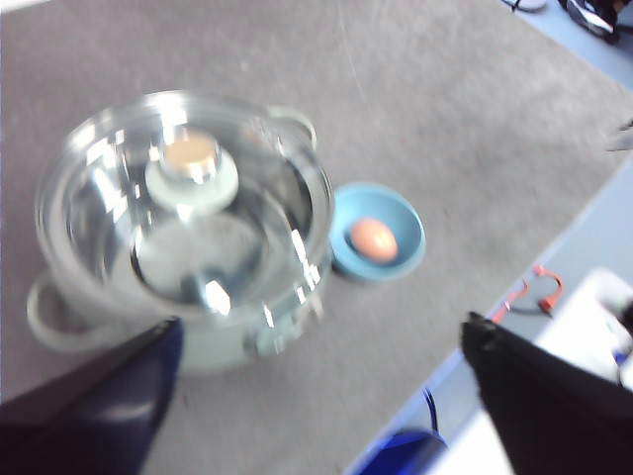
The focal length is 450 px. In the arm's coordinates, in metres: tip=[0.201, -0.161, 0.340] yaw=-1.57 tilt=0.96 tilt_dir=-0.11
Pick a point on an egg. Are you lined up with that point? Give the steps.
Egg: at (372, 237)
Where the gripper would land if it went straight down: (270, 472)
Gap right in the image: about 0.098 m
Gap up in the image: about 0.232 m
Image right, in the arm's axes = (cos(yaw), sin(yaw)) = (cos(-1.57), sin(-1.57)) = (0.001, -1.000)
Image up, in the arm's axes = (-sin(yaw), cos(yaw)) = (1.000, 0.001)
Move = gap right * image right + gap up * image up = 0.098 * (0.001, -1.000) + 0.232 * (1.000, 0.001) = (0.232, -0.098) m
Goal = tip + move = (0.201, -0.161) + (0.232, -0.098) = (0.433, -0.259) m
Length of the move = sqrt(0.232^2 + (-0.098)^2) = 0.252 m
Lined up (within 0.02 m)? 0.252 >= 0.02, so no
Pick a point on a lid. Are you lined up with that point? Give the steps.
Lid: at (185, 203)
Where the gripper would land if it went straight down: (270, 472)
Gap right in the image: about -0.083 m
Gap up in the image: about 0.163 m
Image right, in the arm's axes = (cos(yaw), sin(yaw)) = (cos(-1.57), sin(-1.57)) = (0.001, -1.000)
Image up, in the arm's axes = (-sin(yaw), cos(yaw)) = (1.000, 0.001)
Move = gap right * image right + gap up * image up = -0.083 * (0.001, -1.000) + 0.163 * (1.000, 0.001) = (0.163, 0.083) m
Goal = tip + move = (0.201, -0.161) + (0.163, 0.083) = (0.364, -0.078) m
Length of the move = sqrt(0.163^2 + 0.083^2) = 0.183 m
Lined up (within 0.02 m)? 0.183 >= 0.02, so no
